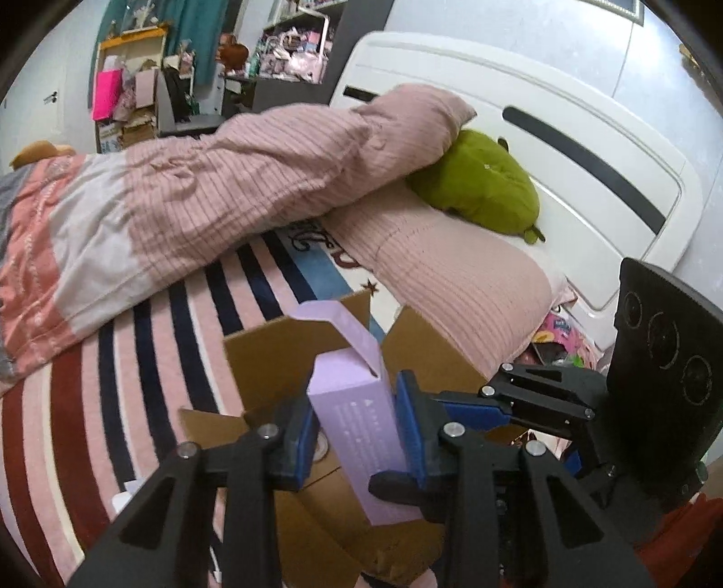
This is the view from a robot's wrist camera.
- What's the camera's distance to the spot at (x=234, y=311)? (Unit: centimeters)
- The spot at (x=234, y=311) has a depth from the camera of 39.4 cm.
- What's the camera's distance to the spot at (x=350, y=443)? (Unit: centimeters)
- The spot at (x=350, y=443) has a depth from the camera of 8.8 cm.
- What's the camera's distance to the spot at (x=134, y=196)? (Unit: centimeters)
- The spot at (x=134, y=196) has a depth from the camera of 29.8 cm.
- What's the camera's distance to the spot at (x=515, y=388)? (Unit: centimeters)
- The spot at (x=515, y=388) has a depth from the camera of 12.4 cm.
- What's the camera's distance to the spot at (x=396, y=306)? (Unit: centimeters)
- The spot at (x=396, y=306) has a depth from the camera of 48.4 cm.
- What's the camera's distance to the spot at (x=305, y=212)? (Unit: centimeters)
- The spot at (x=305, y=212) has a depth from the camera of 50.0 cm.
